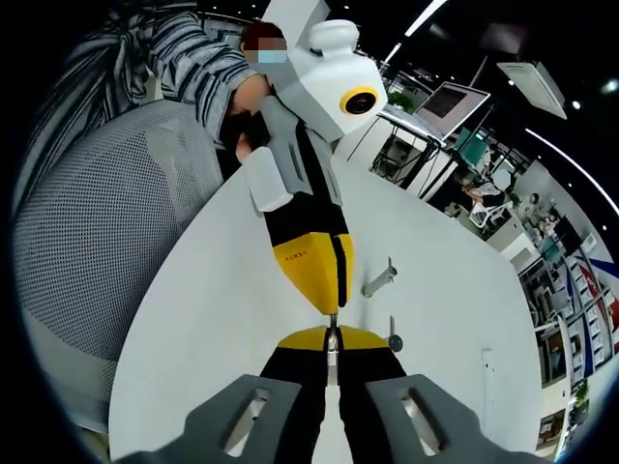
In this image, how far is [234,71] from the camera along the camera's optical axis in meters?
0.103

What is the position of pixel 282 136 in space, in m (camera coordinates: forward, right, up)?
(0.102, -0.022, 0.055)

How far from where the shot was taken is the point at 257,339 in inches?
7.35

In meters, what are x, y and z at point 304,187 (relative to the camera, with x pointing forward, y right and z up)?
(0.107, -0.010, 0.026)

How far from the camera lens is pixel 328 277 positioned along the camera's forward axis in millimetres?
102

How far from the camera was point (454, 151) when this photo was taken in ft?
4.543

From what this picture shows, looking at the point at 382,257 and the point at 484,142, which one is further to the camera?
the point at 484,142

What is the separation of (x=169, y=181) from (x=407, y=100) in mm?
3581

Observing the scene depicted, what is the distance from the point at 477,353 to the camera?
0.271m

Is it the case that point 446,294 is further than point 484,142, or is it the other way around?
point 484,142

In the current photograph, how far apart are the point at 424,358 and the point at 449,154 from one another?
2.106 meters

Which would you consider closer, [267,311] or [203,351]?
[203,351]

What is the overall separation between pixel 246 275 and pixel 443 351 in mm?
323

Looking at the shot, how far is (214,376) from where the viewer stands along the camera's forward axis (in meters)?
0.143

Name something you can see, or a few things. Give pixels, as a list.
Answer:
- thin cotter pin [333,353]

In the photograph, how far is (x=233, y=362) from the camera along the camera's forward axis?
0.529 feet

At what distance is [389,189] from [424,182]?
1.640m

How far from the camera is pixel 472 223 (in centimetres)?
203.0
